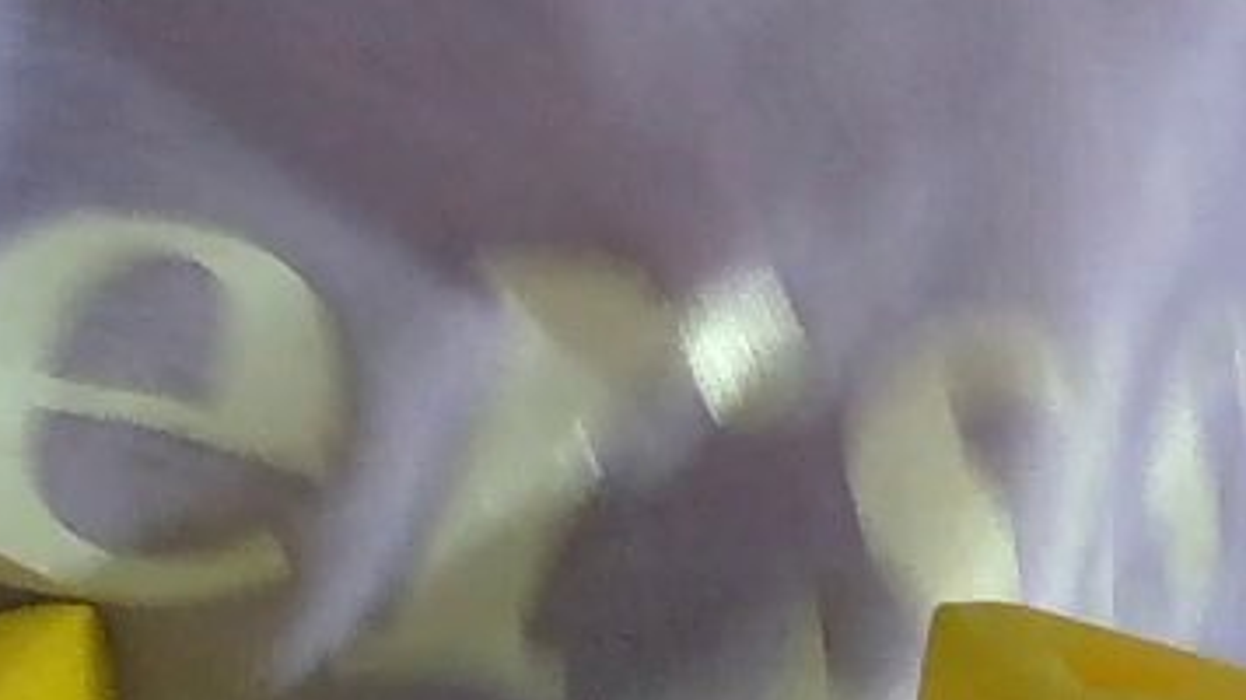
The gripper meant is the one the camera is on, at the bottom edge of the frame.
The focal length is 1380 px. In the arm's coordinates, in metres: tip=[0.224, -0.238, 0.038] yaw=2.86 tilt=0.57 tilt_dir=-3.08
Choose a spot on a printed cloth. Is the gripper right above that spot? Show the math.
Printed cloth: at (526, 15)
Going straight down, the gripper lands at: (447, 607)
Gap right in the image ~ 0.007 m
Gap up in the image ~ 0.043 m
Image right, in the arm's axes = (cos(yaw), sin(yaw)) = (cos(2.86), sin(2.86)) = (-0.961, 0.278)
Image up, in the arm's axes = (-sin(yaw), cos(yaw)) = (-0.278, -0.961)
Move = gap right * image right + gap up * image up = 0.007 * (-0.961, 0.278) + 0.043 * (-0.278, -0.961) = (-0.019, -0.039) m
Target = tip + move = (0.224, -0.238) + (-0.019, -0.039) = (0.205, -0.277) m
Distance to move = sqrt((-0.019)**2 + (-0.039)**2) = 0.043 m
Lined up (within 0.02 m)? 0.043 >= 0.02, so no
